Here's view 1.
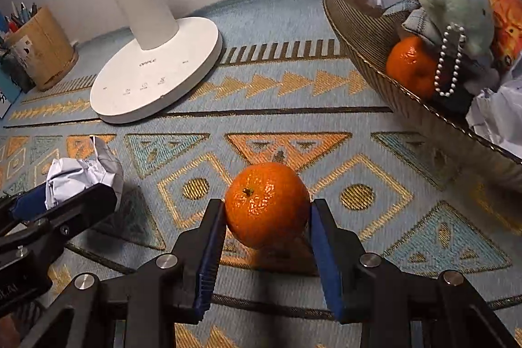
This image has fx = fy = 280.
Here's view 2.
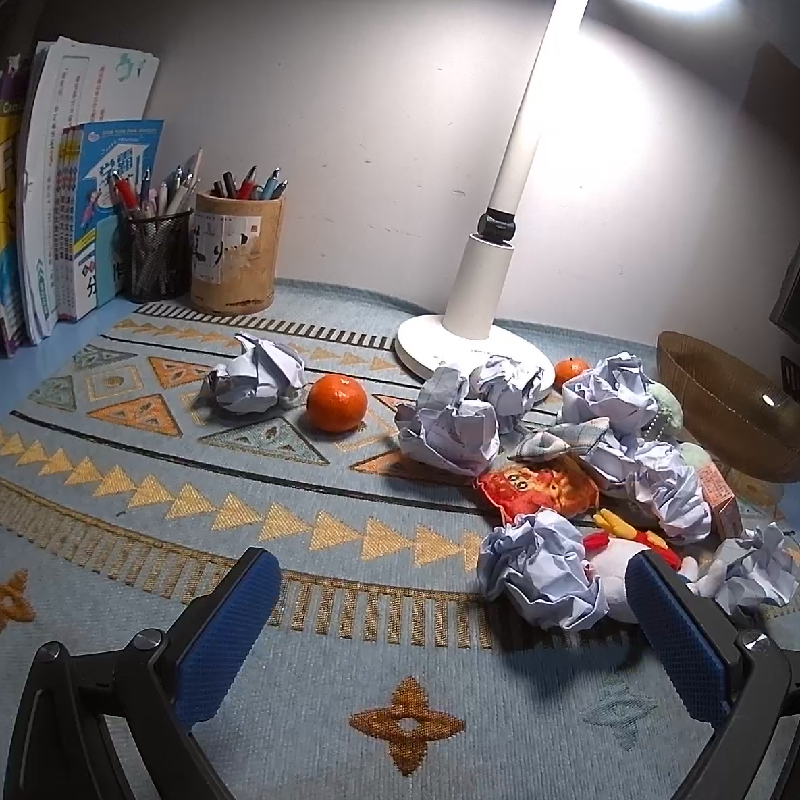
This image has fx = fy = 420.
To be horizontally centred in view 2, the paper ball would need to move left.
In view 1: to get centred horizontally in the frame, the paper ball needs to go right.
